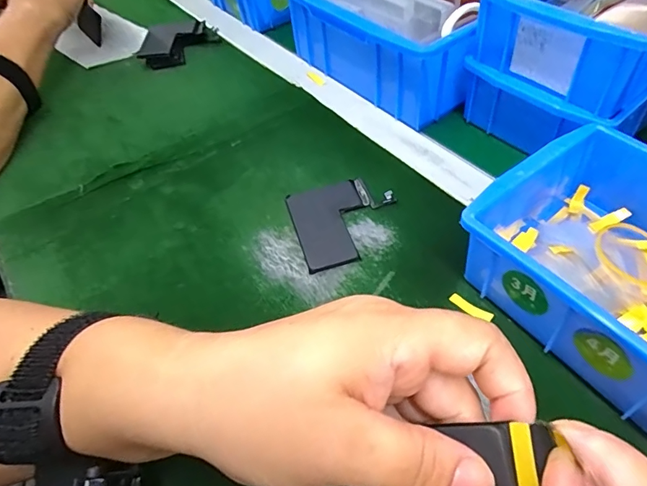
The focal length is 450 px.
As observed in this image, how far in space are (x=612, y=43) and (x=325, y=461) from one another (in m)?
0.288

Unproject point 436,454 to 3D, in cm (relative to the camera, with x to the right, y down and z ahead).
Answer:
(3.5, 6.5, 14.1)

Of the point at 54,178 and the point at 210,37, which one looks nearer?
the point at 54,178

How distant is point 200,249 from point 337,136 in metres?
0.160

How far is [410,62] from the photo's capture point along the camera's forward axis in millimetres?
353

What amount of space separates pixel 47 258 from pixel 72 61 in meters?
0.327

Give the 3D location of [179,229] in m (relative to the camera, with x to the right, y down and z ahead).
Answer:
(-0.112, -0.011, 0.352)

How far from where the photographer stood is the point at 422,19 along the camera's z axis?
0.424 metres

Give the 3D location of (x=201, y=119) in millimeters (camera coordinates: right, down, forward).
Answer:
(-119, -121, 435)

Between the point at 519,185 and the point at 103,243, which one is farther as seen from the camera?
the point at 103,243

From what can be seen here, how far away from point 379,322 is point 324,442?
0.130 feet

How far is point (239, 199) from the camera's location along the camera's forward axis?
36.8 cm

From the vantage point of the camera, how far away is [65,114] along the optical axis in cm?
46.3

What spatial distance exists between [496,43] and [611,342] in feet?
0.771

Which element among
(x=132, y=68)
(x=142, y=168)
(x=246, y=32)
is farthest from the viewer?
(x=246, y=32)

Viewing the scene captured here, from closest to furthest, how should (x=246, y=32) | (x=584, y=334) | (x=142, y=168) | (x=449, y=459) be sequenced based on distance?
(x=449, y=459) < (x=584, y=334) < (x=142, y=168) < (x=246, y=32)

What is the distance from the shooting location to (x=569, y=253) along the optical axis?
287mm

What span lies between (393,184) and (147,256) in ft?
0.632

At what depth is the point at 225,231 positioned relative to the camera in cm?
34.7

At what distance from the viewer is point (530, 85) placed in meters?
0.333

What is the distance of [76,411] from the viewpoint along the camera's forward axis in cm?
17.0

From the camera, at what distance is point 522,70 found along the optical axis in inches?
13.06
